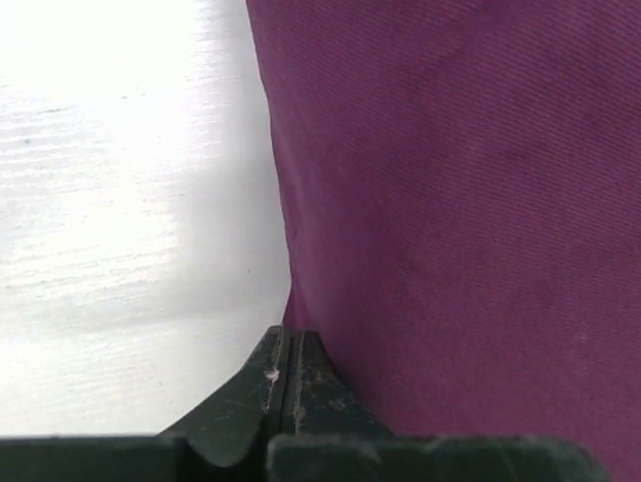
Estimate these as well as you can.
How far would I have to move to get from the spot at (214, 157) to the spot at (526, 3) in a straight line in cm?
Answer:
9 centimetres
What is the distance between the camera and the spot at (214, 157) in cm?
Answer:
15 centimetres
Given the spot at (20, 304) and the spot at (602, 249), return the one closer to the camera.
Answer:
The spot at (602, 249)
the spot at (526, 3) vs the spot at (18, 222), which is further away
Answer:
The spot at (18, 222)
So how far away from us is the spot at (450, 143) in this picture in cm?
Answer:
11 centimetres
